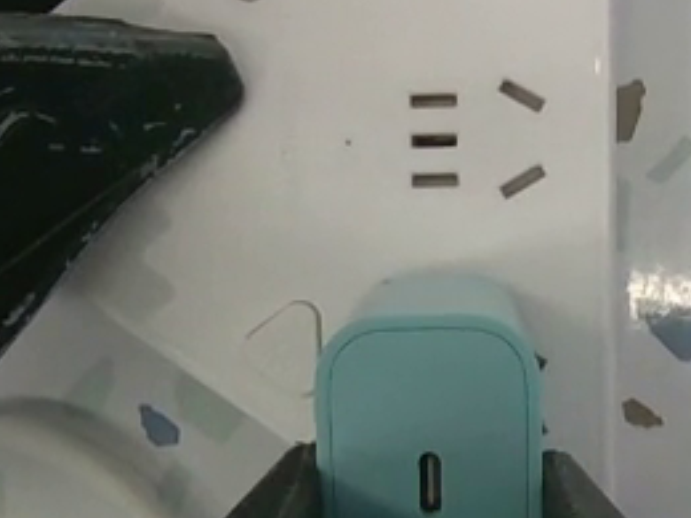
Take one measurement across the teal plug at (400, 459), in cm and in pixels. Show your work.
Real span: about 2.7 cm
Edge pixels: (317, 459), (540, 459)
Span in pixels = 540 - 317 = 223 px
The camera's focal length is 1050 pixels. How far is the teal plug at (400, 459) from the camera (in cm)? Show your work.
Distance from the camera = focal length * real span / span in pixels = 1050 * 2.7 / 223 = 12.7 cm
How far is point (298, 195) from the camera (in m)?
0.171
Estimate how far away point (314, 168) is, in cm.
17.0
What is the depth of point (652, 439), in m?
0.200
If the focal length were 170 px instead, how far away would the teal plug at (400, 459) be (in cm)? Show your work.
Distance from the camera = focal length * real span / span in pixels = 170 * 2.7 / 223 = 2.1 cm
